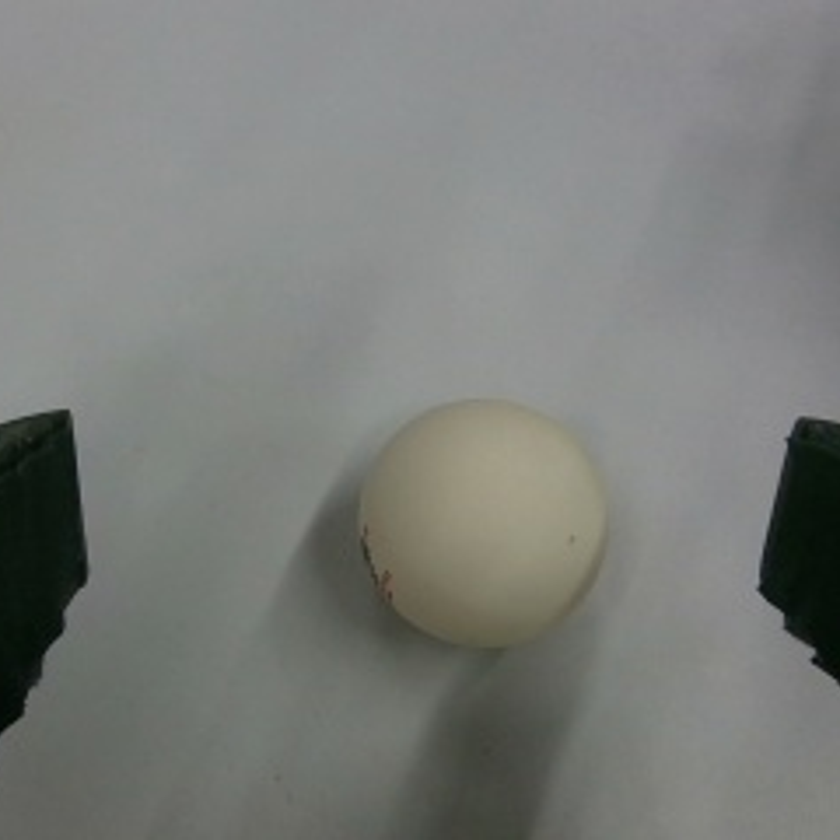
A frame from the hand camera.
Could you tell me the width of the ball near <481, 523> in cm? 3.6 centimetres
